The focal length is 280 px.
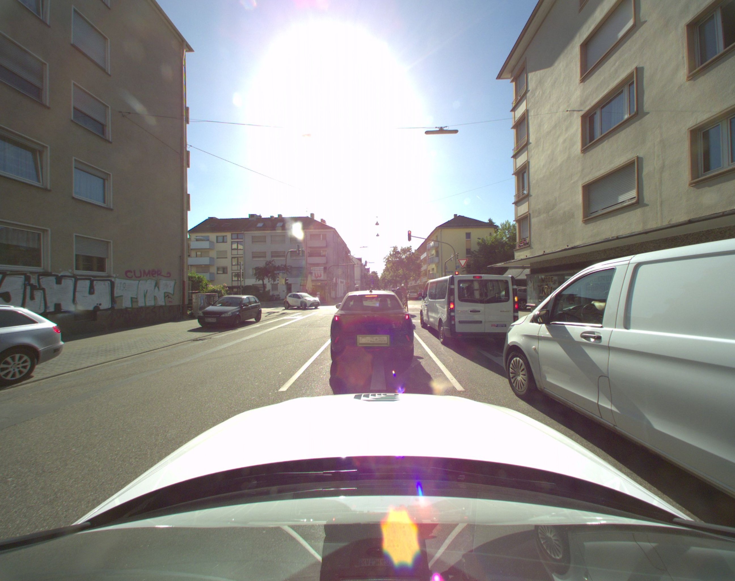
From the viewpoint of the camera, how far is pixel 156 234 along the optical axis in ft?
44.7

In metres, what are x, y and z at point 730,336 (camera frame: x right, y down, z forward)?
(2.14, 0.28, 1.65)

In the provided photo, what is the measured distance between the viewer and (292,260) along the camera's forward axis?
48367mm

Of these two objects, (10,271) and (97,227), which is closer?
(10,271)

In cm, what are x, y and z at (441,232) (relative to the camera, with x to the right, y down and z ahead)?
(1199, -964, 4776)

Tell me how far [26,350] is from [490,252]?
43800mm

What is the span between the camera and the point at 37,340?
529 cm

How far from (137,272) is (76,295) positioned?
109 inches

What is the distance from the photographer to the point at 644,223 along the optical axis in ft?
27.7

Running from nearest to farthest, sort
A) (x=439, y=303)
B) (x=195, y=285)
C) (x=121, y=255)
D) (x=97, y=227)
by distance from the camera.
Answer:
(x=439, y=303) < (x=97, y=227) < (x=121, y=255) < (x=195, y=285)

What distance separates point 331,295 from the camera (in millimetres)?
48084

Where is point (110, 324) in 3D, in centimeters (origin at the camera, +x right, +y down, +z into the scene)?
(-1073, 143, 1126)

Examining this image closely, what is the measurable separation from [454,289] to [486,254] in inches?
1457

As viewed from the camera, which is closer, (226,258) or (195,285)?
(195,285)

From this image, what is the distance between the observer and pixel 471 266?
41.9 metres

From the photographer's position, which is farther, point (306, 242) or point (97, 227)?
point (306, 242)

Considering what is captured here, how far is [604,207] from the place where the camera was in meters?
10.2

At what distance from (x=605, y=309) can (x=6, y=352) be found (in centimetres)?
900

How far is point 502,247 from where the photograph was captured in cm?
4105

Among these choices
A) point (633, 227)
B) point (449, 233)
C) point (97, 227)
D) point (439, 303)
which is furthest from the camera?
point (449, 233)

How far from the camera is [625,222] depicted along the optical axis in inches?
358

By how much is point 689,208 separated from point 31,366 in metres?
15.3

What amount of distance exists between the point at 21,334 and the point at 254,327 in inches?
292
